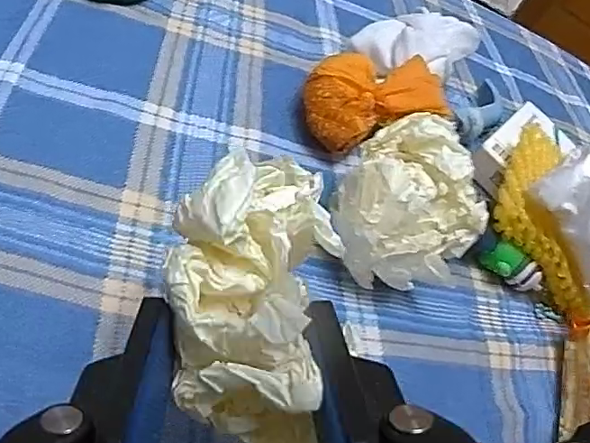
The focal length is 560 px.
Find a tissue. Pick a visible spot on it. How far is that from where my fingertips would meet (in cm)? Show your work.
Where the fingertips would meet: pixel (243, 317), depth ~ 13.1 cm
Tissue: pixel (409, 208), depth ~ 18.7 cm
Ahead = object depth - fingertip depth = 18.7 - 13.1 = 5.6 cm
Right of the fingertips ~ 5.7 cm
Down from the fingertips ~ -2.2 cm
Total distance = sqrt(ahead**2 + right**2 + down**2) = sqrt(5.6**2 + 5.7**2 + (-2.2)**2) = 8.3 cm
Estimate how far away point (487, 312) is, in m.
0.219
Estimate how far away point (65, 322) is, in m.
0.159
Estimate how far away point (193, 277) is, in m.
0.118
